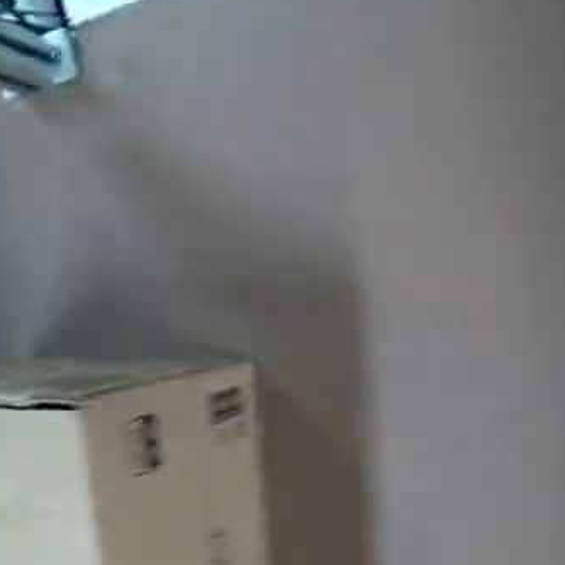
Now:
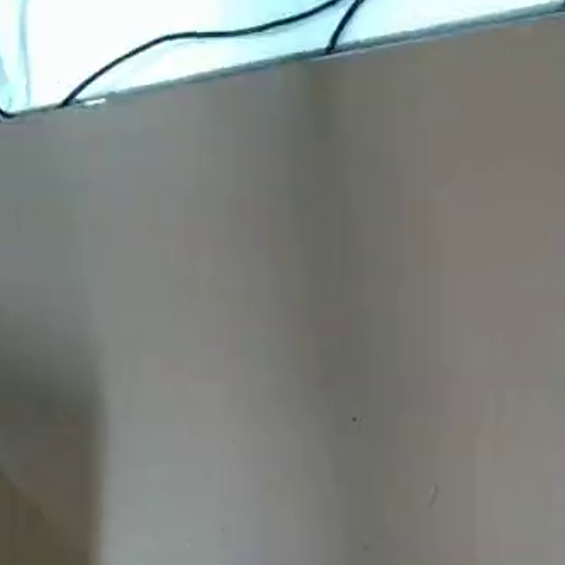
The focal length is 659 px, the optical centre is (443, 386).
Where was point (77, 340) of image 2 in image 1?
[330, 215]
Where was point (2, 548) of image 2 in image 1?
[268, 450]
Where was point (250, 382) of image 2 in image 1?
[535, 244]
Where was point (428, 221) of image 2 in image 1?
out of view
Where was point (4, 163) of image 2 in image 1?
[233, 22]
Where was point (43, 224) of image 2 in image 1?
[282, 87]
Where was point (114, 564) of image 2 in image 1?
[389, 459]
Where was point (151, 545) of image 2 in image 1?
[430, 436]
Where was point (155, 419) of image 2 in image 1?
[425, 297]
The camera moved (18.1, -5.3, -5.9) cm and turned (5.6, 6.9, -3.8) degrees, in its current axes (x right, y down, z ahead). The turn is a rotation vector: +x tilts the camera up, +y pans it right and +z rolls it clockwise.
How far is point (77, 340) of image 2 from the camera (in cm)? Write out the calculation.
In image 1: (330, 215)
Lens distortion: small
Corrected for the turn = (330, 215) rotated by (-5.6, -6.9, 3.8) degrees = (259, 269)
Parallax in x = 259 − 77 = 182 px
Pixels from centre = 259 − 443 = -184 px
Depth = (focal length × move right − pixels from centre × move ahead) / parallax = (659 × 18.1 − (-184) × (-5.9)) / 182 = (11927.9 − 1085.6) / 182 = 10842.3 / 182 = 59.6 cm
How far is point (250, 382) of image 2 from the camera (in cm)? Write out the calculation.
In image 1: (535, 244)
Lens distortion: small
Corrected for the turn = (535, 244) rotated by (-5.6, -6.9, 3.8) degrees = (461, 315)
Parallax in x = 461 − 250 = 211 px
Pixels from centre = 461 − 443 = 18 px
Depth = (focal length × move right − pixels from centre × move ahead) / parallax = (659 × 18.1 − 18 × (-5.9)) / 211 = (11927.9 − (-106.2)) / 211 = 12034.1 / 211 = 57.0 cm
